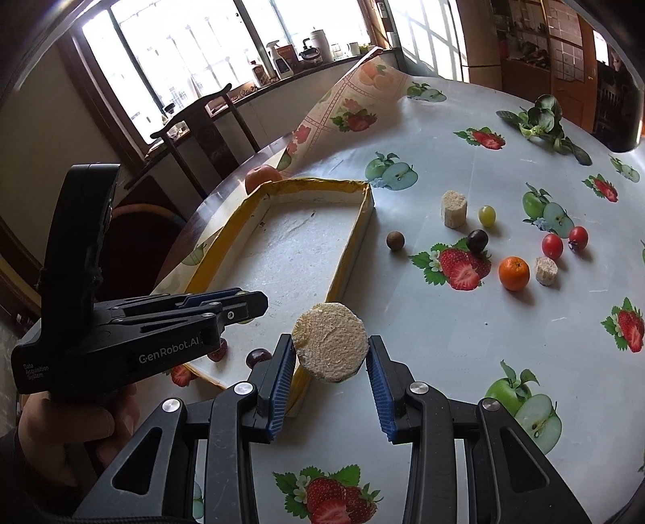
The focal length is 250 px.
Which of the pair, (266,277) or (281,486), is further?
(266,277)

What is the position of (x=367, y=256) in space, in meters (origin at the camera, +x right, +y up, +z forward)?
(0.045, 0.024, 0.289)

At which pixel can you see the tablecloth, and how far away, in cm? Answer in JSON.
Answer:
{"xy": [444, 335], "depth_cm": 20.9}

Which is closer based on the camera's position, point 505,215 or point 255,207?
point 505,215

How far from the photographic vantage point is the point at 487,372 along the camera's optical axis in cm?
17.2

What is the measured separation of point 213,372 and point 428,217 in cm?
32.6

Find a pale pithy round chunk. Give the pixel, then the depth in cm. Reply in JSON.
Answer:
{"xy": [329, 347], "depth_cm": 10.9}

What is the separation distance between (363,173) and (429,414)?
1.254 ft

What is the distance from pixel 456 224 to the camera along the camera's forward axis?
10.63 inches

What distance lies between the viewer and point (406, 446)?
15.9 centimetres

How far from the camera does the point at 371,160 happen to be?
1.258 ft

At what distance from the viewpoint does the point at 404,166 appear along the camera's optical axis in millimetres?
352

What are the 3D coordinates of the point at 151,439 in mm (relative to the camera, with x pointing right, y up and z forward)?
(-55, -50, 49)

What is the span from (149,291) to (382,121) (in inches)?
58.77

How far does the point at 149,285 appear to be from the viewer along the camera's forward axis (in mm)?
1197

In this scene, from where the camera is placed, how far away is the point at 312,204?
0.371 meters

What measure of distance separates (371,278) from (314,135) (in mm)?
345

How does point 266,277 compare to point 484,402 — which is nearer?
point 484,402

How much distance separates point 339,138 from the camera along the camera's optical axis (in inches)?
17.20
